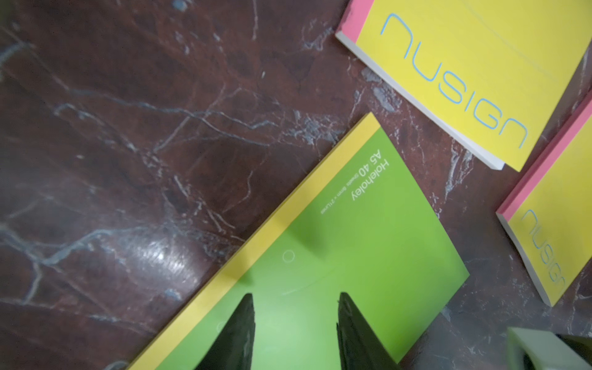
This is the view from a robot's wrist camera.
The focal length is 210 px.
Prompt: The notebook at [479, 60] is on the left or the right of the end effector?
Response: Right

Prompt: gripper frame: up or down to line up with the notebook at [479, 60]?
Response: Up

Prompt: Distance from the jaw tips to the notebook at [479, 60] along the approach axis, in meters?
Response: 0.076m

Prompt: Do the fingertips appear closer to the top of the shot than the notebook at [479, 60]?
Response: No

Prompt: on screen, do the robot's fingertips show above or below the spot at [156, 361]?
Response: Above

